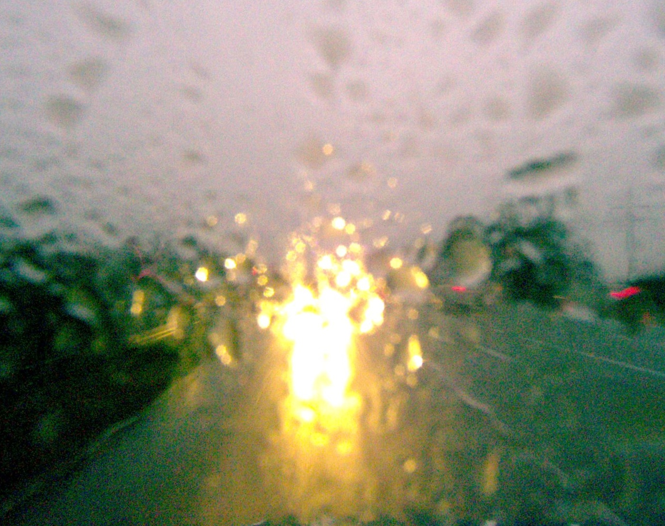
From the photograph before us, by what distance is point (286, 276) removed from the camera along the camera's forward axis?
1533 inches

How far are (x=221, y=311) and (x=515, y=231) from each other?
45.3 m

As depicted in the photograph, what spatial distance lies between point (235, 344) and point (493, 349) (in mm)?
6454

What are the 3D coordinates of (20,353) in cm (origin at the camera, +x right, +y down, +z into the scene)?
(-642, 185, 969)

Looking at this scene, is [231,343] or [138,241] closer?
[231,343]

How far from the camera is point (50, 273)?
12.2m

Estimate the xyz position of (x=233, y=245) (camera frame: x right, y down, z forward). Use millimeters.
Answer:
(-8009, -1378, 38269)

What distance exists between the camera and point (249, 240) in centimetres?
3847

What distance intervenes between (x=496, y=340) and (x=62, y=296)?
11.2m

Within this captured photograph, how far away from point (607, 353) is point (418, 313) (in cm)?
1246

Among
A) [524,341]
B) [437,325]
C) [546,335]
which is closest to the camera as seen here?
[524,341]

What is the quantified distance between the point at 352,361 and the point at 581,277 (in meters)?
34.2

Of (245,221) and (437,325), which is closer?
(437,325)

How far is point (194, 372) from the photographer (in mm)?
8745

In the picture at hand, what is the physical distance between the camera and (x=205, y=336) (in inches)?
522

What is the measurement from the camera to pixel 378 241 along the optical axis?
37664mm

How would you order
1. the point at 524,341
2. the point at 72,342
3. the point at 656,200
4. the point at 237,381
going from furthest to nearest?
the point at 524,341, the point at 72,342, the point at 237,381, the point at 656,200

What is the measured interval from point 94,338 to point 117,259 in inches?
2567

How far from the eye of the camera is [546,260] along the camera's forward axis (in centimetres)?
6098

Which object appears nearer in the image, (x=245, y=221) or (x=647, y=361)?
(x=647, y=361)

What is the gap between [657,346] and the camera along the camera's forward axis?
10.8 metres

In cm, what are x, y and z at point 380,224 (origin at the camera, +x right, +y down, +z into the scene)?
(369, -299, 3763)

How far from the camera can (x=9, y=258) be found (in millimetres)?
10784
